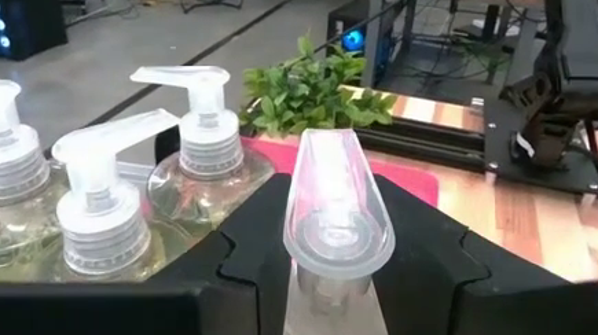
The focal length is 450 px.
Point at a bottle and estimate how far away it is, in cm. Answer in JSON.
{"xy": [338, 239], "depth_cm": 7.7}
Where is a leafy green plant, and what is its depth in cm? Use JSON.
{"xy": [300, 94], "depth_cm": 44.4}
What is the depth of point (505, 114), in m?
0.590
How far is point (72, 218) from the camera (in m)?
0.133
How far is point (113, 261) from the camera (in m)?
0.137
